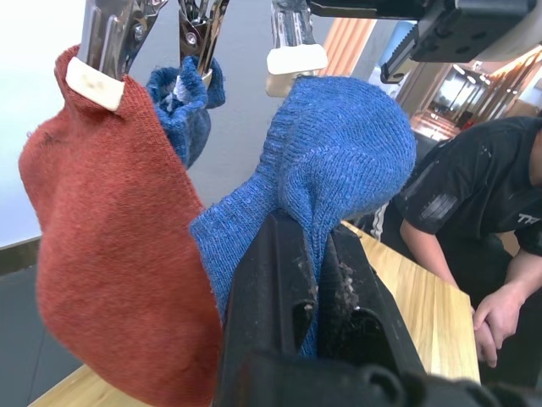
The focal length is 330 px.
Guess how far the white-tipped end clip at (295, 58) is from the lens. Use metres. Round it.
0.12 m

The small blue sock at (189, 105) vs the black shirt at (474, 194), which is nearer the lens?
the small blue sock

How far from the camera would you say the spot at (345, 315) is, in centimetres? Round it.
6 cm

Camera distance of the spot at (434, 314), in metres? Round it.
0.50 m

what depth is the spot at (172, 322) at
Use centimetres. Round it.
13 cm

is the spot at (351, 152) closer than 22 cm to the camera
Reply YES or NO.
YES

